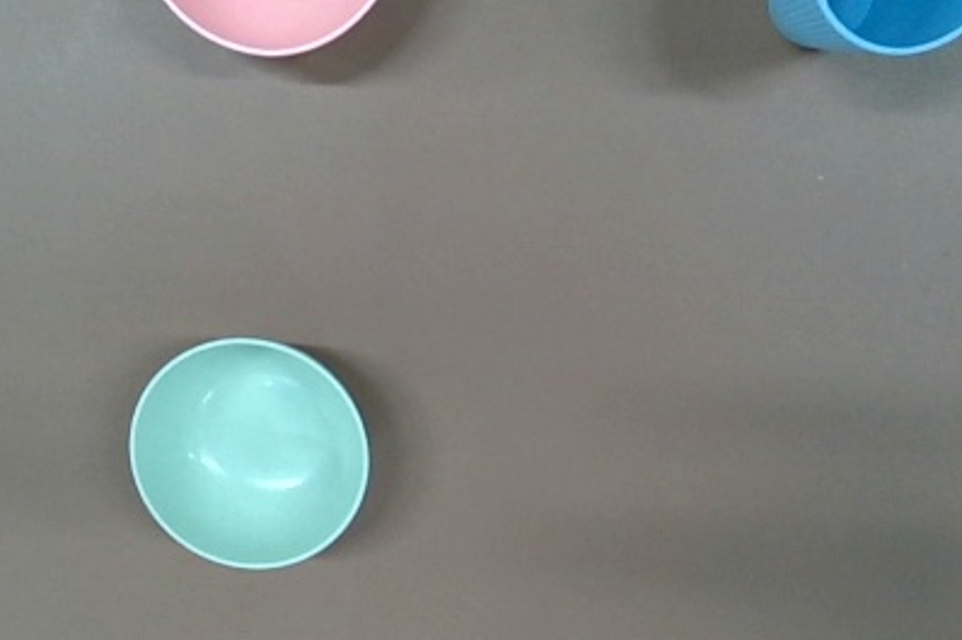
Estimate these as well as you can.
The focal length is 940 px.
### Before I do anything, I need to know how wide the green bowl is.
13.8 cm.

